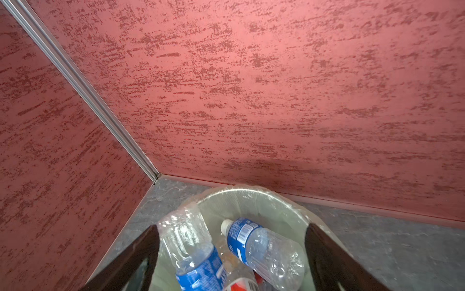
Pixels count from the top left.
Centering the claw on the blue-labelled bottle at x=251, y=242 means moving it 1.5 in right and 7.1 in down.
